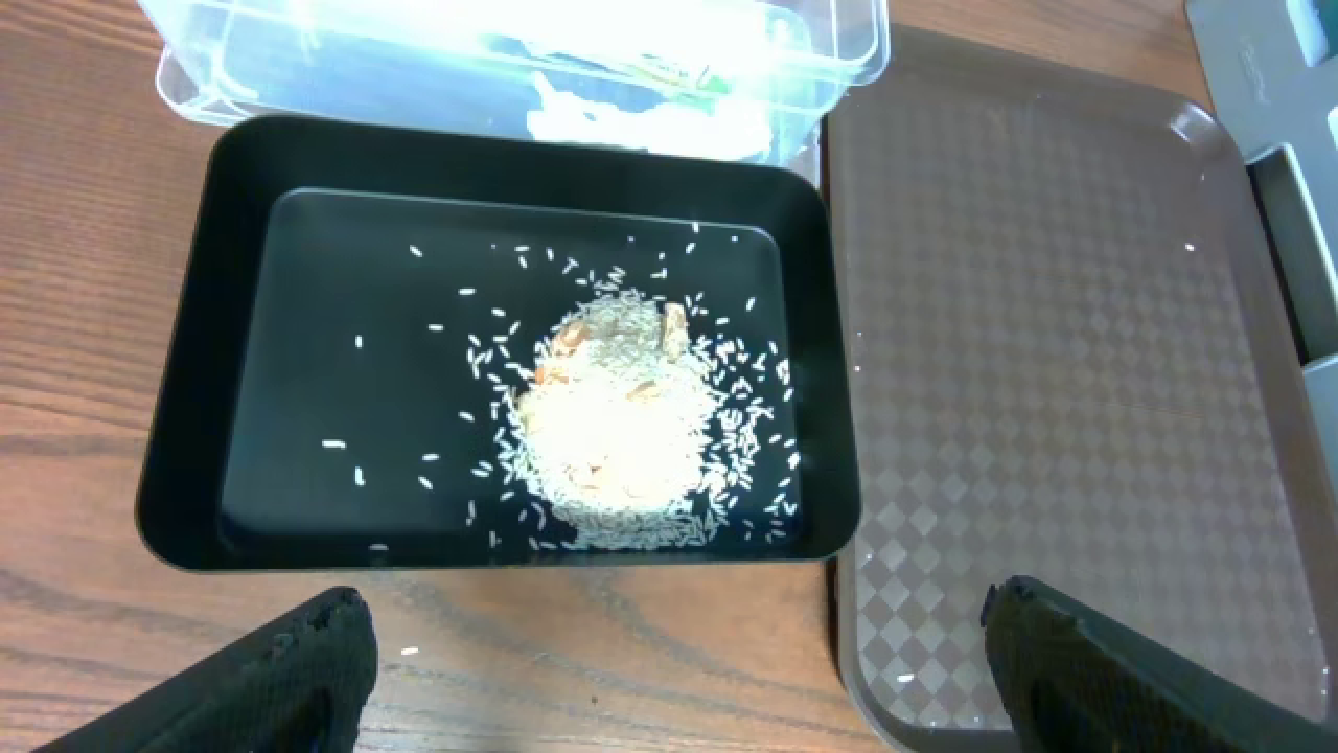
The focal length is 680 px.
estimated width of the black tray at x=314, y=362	0.19 m.
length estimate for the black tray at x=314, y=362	0.27 m.
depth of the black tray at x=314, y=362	0.29 m.
